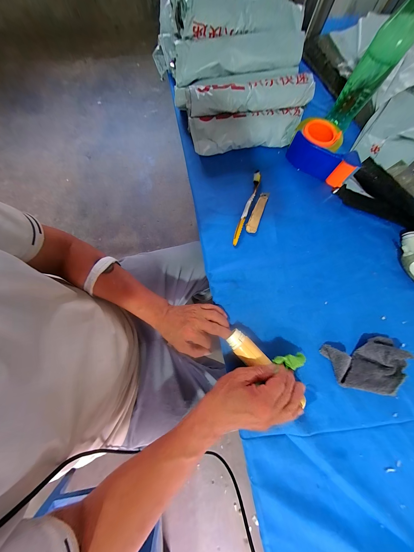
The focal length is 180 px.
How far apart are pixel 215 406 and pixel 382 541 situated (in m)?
0.318

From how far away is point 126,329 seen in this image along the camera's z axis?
0.362 meters

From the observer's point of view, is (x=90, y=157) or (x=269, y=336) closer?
(x=269, y=336)

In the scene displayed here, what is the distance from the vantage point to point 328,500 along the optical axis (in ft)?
0.902

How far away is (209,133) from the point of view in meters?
0.395

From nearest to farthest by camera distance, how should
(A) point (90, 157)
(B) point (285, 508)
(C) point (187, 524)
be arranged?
(B) point (285, 508) → (C) point (187, 524) → (A) point (90, 157)

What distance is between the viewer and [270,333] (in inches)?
13.35

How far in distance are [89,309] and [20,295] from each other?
0.348 ft

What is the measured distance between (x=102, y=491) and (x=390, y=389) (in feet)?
1.552

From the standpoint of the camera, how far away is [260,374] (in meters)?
0.265

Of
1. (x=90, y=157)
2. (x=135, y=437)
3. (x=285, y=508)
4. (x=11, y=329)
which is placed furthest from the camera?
(x=90, y=157)

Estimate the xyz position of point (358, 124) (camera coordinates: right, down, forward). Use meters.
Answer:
(0.388, -0.386, 0.457)

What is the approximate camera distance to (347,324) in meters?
0.348

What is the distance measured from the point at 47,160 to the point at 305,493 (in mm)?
1899

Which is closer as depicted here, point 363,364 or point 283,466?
point 283,466

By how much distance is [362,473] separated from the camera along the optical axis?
0.284 m

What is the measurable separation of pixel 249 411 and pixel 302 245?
31.7 cm

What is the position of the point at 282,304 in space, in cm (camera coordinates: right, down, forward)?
(14.9, 5.6, 35.2)

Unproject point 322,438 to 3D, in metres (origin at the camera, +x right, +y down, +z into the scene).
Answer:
(0.190, 0.267, 0.295)

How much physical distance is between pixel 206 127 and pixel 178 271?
0.335m

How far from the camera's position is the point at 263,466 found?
0.929 ft

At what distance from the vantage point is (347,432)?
30.0cm

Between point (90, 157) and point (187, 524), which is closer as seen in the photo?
point (187, 524)
